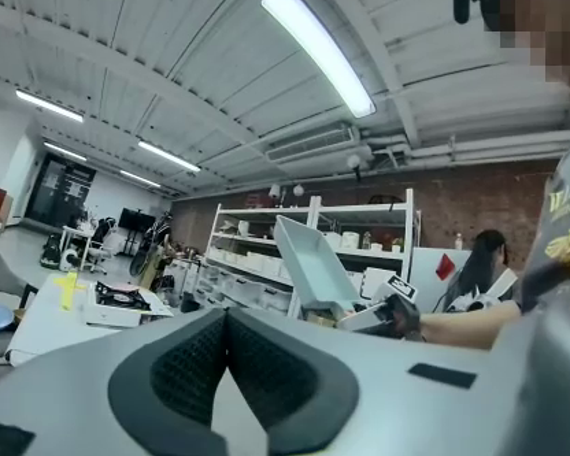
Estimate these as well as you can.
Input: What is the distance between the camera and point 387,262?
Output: 2.35m
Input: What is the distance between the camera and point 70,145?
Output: 3.21m
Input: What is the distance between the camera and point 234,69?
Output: 1.77m
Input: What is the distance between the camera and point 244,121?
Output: 2.64m
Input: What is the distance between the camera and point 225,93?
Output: 2.14m
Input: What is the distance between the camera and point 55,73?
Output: 1.30m
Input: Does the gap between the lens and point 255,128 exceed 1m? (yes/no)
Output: yes
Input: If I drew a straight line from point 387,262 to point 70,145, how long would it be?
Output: 7.04m
